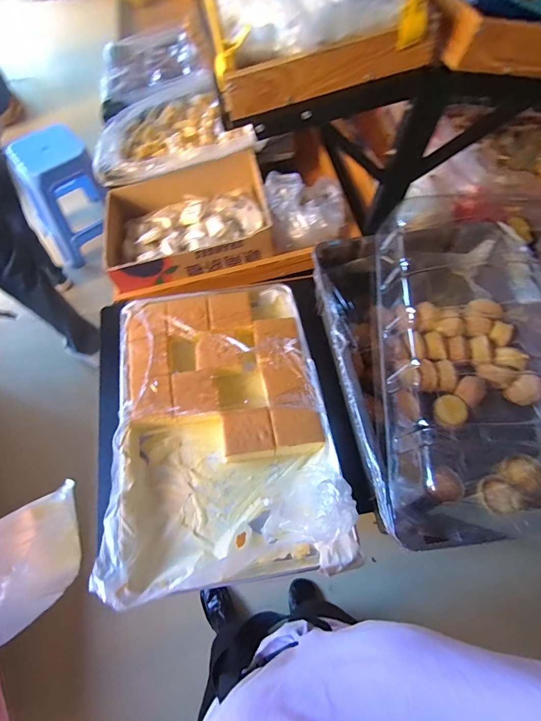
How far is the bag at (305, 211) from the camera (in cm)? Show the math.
Edges: (269, 211), (346, 211)
Physical span ≈ 18.9 cm
Span in the image = 346 - 269 = 77 px
Focal length ≈ 360 px
Distance from the camera = focal length × physical span / span in the image = 360 × 18.9 / 77 = 88.4 cm
